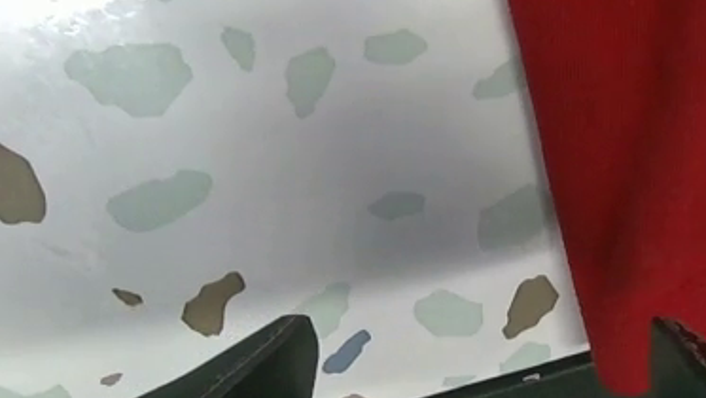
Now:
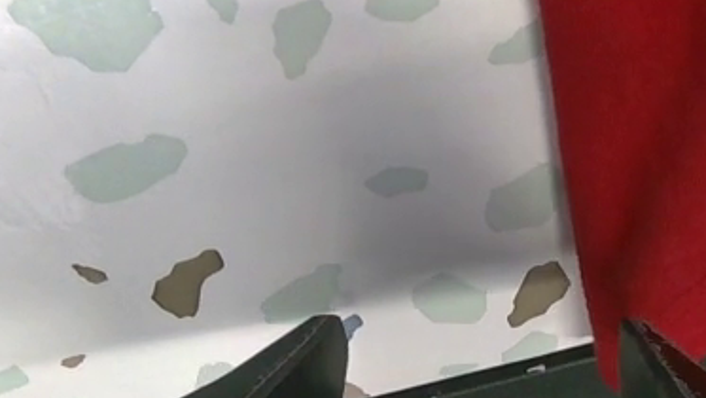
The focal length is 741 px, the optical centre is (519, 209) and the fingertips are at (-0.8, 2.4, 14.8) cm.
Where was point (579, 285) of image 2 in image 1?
[571, 294]
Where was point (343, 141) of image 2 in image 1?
[348, 170]
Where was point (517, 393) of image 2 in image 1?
out of view
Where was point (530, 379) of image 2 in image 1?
[527, 388]
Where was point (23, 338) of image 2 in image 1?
[70, 359]
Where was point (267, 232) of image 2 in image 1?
[283, 254]
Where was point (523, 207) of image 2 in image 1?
[511, 226]
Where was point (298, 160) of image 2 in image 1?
[308, 189]
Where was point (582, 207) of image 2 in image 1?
[566, 221]
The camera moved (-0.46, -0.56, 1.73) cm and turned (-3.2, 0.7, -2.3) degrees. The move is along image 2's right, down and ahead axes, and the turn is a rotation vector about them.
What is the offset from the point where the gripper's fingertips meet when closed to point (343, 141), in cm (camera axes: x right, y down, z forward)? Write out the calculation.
Match in image 1: (348, 170)
Lens distortion: small
With the camera's turn undone = (348, 170) rotated by (3.2, -0.7, 2.3) degrees = (340, 121)
Parallax in y = 121 - 141 = -20 px
Pixels from centre = 121 - 209 = -88 px
Depth = (focal length * move down - pixels from centre * move ahead) / parallax = (741 * (-0.56) - (-88) * 1.73) / (-20) = (-414.96 - (-152.24)) / (-20) = -262.72 / (-20) = 13.1 cm
Right of the camera = (x - centre x) * depth / focal length = (343 - 519) * 13.1 / 741 = -3.1 cm
Down from the camera = (y - centre y) * depth / focal length = (141 - 209) * 13.1 / 741 = -1.2 cm
Offset = (right, down, depth) - fingertips = (-3.1, -1.2, 13.1) - (-0.8, 2.4, 14.8) = (-2.3, -3.6, -1.7) cm
Is that point where the fingertips would close? no
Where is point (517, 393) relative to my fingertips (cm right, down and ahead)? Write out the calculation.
Match in image 1: out of view, so can't triangulate
Estimated depth ≈ 18.7 cm
Right of the camera = (x - centre x) * depth / focal length = (517 - 519) * 18.7 / 741 = -0.1 cm
Down from the camera = (y - centre y) * depth / focal length = (393 - 209) * 18.7 / 741 = 4.6 cm
Offset = (right, down, depth) - fingertips = (-0.1, 4.6, 18.7) - (-0.8, 2.4, 14.8) = (0.7, 2.2, 3.9) cm
Is that point where the fingertips would close? no
